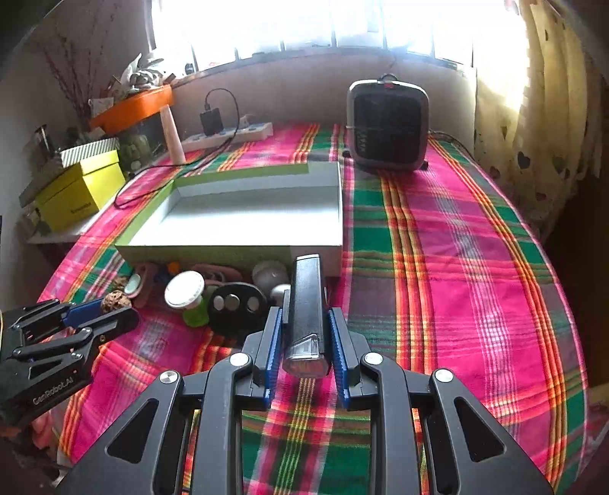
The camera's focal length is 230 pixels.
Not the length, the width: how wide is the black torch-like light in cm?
1.8 centimeters

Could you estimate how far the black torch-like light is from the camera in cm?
11.1 centimeters

